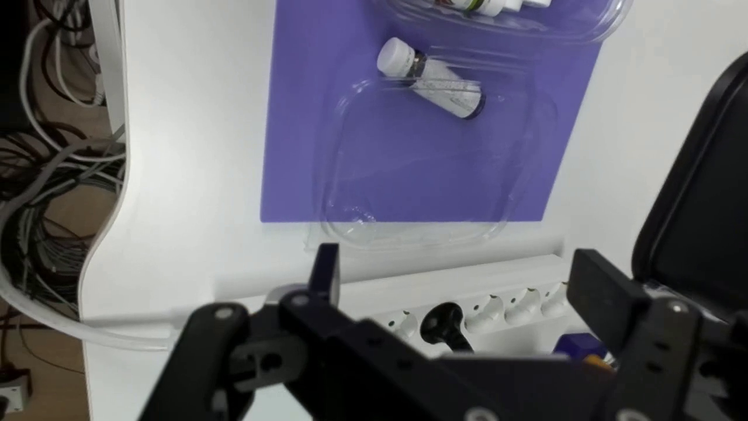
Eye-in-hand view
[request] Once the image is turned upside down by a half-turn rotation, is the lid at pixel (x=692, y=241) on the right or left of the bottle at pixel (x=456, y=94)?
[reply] Left
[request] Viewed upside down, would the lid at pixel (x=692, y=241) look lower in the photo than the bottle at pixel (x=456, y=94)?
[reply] No
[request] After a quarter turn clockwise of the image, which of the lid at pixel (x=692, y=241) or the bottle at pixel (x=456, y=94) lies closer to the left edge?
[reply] The lid
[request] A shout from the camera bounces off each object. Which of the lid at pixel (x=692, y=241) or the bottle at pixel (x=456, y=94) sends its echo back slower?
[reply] The lid
